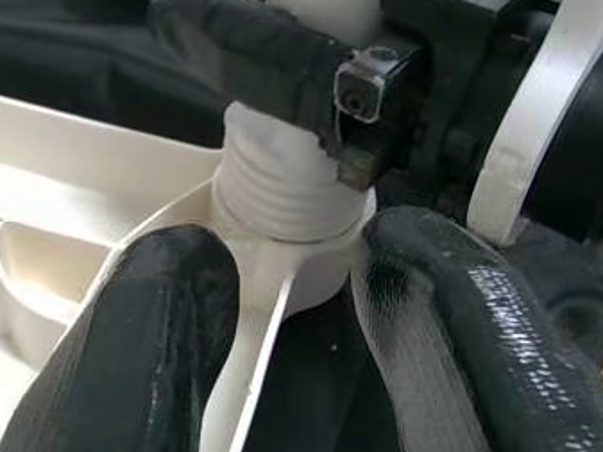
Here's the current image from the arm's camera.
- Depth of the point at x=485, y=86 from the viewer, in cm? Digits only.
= 16
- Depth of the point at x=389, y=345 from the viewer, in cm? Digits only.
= 9
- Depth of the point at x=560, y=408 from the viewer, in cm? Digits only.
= 6
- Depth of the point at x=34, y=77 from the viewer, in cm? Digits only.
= 28
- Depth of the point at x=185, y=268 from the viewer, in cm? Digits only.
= 8
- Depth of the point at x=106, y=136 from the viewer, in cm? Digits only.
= 23
